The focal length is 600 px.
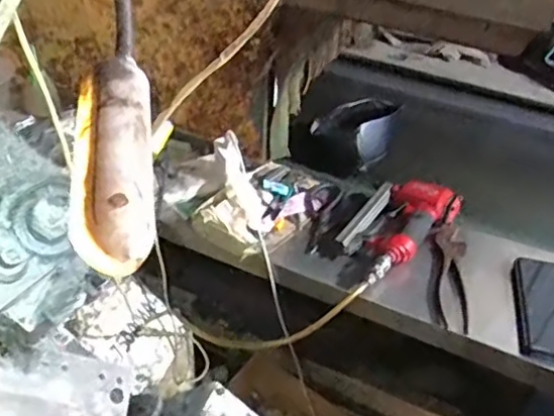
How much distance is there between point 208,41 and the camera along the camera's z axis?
38.31 inches

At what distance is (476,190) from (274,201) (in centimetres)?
54.0

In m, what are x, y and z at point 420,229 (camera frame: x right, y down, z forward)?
(0.223, 0.034, 0.949)

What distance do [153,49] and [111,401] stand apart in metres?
0.710

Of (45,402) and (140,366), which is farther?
(140,366)

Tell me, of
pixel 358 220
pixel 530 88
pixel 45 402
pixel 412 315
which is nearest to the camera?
pixel 45 402

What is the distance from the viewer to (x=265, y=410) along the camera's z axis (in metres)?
1.443

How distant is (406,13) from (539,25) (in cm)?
17.1

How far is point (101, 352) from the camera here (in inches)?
36.59

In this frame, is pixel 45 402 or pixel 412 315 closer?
pixel 45 402

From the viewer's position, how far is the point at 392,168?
1.373 m

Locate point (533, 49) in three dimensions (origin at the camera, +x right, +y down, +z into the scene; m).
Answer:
(0.523, -0.323, 1.252)

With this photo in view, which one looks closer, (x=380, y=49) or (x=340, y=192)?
(x=340, y=192)

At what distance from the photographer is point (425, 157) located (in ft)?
4.379

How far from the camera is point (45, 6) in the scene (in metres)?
1.057

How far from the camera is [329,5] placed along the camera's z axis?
0.857 metres

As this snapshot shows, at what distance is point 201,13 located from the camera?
94.5cm

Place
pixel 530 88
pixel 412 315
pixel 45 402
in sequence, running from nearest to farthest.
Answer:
1. pixel 45 402
2. pixel 412 315
3. pixel 530 88

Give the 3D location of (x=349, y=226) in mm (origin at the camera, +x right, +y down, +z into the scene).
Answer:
(120, 31, 1002)

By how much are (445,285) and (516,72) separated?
1.912 ft

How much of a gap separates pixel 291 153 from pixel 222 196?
0.595 ft

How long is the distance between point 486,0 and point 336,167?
415 mm

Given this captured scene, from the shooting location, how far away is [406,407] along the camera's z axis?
4.473ft
